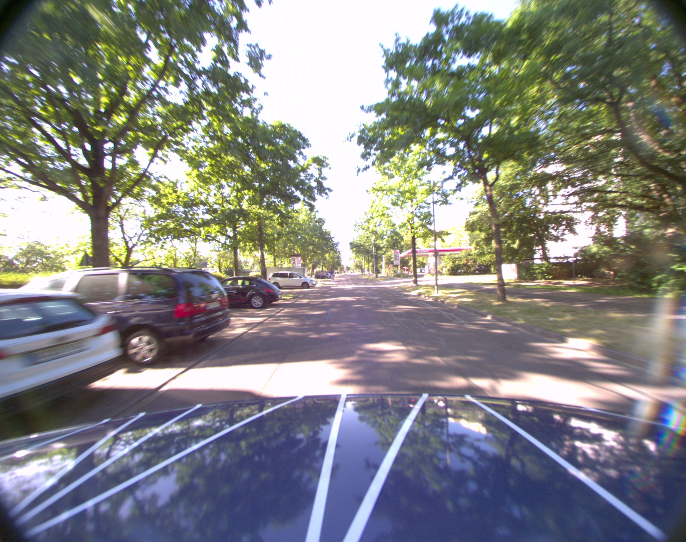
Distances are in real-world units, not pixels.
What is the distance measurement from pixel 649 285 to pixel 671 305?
570 cm

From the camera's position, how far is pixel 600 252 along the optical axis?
1358 cm

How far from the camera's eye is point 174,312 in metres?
4.24

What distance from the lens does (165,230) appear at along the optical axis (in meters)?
14.6

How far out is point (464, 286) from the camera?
18769 millimetres

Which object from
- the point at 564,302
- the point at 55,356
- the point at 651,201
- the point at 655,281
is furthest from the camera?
the point at 651,201

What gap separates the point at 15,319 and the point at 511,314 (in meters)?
10.5

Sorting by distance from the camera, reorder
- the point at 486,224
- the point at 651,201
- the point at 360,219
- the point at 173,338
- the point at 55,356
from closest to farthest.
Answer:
the point at 55,356
the point at 173,338
the point at 651,201
the point at 486,224
the point at 360,219

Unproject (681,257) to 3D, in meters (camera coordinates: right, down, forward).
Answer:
(12.66, -0.62, 9.06)

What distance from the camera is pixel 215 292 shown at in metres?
5.45

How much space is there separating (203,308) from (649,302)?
14200mm

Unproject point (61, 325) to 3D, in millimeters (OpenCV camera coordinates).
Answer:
(-3353, 615, 2857)

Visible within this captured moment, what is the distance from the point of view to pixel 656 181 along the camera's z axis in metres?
11.8

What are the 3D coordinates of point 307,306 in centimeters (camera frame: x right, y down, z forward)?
(-183, 162, 1202)

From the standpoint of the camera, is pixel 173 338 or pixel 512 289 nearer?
pixel 173 338

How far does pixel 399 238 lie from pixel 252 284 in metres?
37.1

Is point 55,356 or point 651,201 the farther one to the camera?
point 651,201

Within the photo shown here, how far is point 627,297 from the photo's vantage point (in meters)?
9.65

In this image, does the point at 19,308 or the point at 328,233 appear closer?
the point at 19,308

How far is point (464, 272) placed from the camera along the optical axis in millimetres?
36778

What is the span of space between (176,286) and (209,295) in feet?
2.25

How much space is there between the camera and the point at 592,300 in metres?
9.58

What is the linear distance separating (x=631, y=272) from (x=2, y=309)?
771 inches
